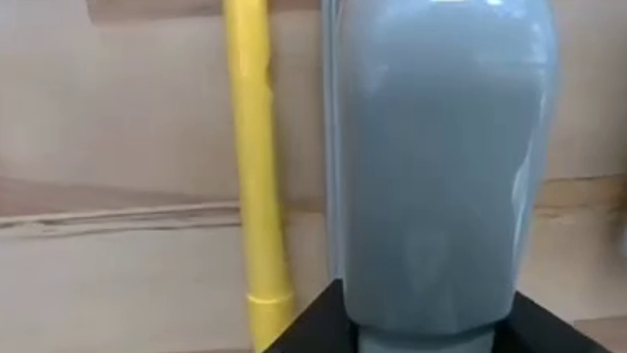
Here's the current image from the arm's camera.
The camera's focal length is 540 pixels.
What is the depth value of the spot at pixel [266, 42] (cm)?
12.3cm
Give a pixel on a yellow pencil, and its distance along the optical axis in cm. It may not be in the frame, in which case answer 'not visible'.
[256, 145], 12.8cm
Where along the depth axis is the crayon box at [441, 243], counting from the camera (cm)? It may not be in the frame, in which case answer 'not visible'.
not visible
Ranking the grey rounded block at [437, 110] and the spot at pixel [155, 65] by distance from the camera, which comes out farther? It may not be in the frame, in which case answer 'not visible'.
The spot at pixel [155, 65]
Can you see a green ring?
No
